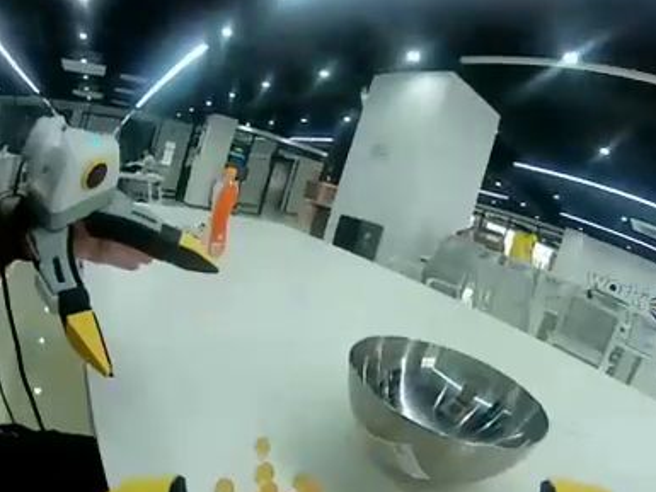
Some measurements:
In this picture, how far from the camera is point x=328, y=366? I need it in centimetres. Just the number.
47

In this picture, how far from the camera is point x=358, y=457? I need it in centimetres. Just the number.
29

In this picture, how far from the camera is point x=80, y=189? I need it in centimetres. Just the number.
24

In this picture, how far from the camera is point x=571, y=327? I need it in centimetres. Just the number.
193

